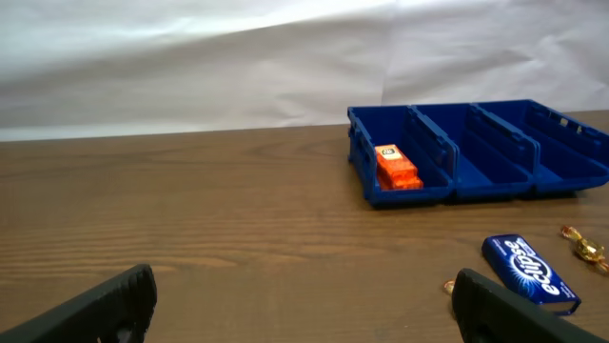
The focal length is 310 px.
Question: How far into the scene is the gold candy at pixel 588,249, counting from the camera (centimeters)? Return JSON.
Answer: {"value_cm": 30.9}

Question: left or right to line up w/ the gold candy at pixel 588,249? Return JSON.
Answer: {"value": "right"}

